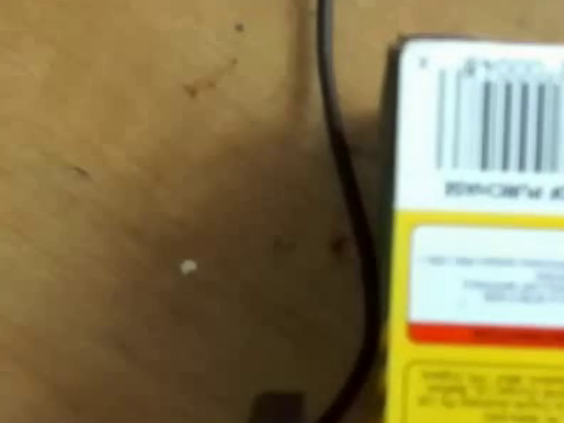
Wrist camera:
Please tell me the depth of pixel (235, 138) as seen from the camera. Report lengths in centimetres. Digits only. 20.6
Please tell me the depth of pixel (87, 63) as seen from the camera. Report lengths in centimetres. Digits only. 21.0
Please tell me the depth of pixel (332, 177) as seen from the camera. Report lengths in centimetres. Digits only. 20.4
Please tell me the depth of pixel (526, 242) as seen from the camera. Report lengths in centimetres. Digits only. 14.3
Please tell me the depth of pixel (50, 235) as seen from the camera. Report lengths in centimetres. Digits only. 20.8
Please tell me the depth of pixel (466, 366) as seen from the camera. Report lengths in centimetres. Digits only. 14.3
